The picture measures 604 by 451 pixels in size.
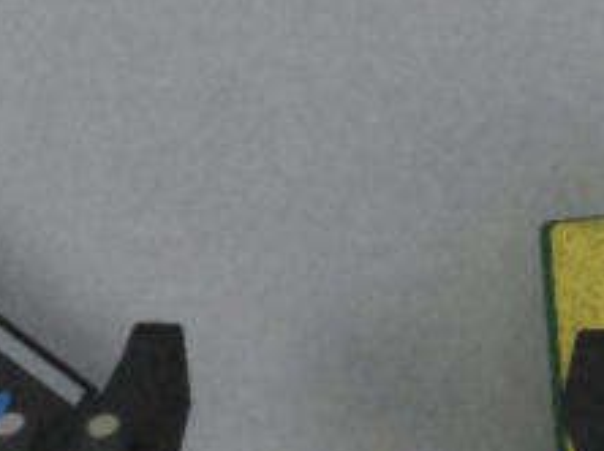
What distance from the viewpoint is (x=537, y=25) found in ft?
0.611

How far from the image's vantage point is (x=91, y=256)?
7.07 inches

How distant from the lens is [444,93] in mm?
185

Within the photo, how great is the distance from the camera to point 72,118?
177 millimetres

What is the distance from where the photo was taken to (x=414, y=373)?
7.47 inches

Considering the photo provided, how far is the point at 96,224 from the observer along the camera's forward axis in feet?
0.588
